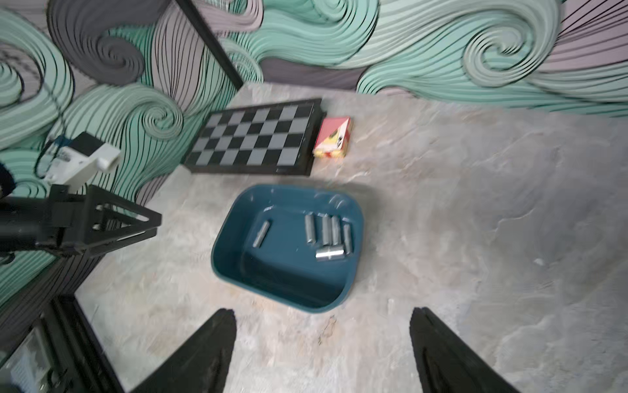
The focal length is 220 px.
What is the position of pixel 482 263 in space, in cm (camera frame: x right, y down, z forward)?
(22.2, 8.7, 29.5)

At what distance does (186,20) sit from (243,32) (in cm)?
20.3

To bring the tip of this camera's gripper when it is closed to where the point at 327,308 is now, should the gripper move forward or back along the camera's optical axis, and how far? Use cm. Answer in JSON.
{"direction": "forward", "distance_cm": 17.8}

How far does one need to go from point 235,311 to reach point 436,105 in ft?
1.737

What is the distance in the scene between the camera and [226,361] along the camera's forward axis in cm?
8.8

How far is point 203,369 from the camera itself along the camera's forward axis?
0.239 feet

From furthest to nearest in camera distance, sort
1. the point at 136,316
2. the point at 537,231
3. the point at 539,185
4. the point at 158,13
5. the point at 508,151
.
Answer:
the point at 158,13 > the point at 136,316 > the point at 508,151 > the point at 539,185 > the point at 537,231

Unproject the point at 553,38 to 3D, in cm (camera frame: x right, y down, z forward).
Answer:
(34.3, -21.1, 31.9)

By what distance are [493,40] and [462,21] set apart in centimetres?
5.7

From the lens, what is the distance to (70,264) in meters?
0.514

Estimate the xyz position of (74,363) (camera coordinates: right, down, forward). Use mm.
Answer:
(-476, 307, 430)

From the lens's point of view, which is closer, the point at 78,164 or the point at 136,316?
the point at 78,164

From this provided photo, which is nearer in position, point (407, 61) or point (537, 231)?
point (537, 231)

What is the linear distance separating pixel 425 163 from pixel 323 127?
221 mm

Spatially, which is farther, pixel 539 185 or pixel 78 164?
pixel 539 185

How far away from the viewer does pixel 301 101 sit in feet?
1.740

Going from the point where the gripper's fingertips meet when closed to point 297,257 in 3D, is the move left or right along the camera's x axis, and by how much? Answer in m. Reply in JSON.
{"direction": "left", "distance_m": 0.035}

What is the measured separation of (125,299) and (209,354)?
559mm

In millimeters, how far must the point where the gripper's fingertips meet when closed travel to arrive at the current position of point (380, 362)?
250

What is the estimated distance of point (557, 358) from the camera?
0.769 ft

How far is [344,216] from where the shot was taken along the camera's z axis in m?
0.387

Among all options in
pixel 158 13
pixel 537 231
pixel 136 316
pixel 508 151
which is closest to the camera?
pixel 537 231

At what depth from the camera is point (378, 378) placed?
0.273 metres

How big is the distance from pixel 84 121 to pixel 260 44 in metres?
0.467

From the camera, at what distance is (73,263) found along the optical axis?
0.518 metres

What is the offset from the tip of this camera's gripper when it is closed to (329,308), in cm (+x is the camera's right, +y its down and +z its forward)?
(1.4, 8.1, 17.8)

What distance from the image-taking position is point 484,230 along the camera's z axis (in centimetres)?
31.4
